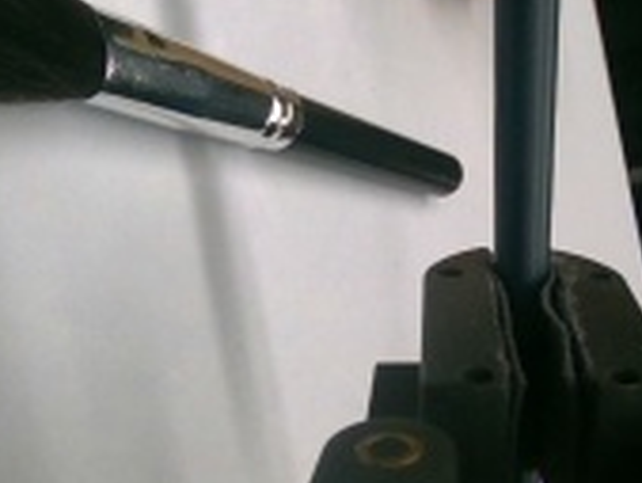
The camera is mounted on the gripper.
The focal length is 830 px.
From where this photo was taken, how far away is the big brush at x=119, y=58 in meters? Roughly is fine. about 0.13 m
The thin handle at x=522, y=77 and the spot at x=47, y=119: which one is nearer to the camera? the thin handle at x=522, y=77
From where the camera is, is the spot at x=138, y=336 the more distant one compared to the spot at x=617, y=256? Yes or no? no
